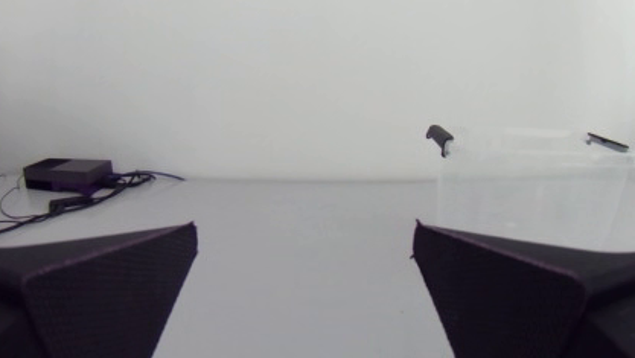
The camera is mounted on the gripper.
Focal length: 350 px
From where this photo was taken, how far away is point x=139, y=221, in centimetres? ~56.0 centimetres
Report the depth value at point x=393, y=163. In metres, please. ~0.809 metres
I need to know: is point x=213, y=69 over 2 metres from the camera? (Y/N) N
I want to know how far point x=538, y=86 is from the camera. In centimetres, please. ~74.9 centimetres
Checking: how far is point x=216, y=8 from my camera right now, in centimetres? ~69.3 centimetres
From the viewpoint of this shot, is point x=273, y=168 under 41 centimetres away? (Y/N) N
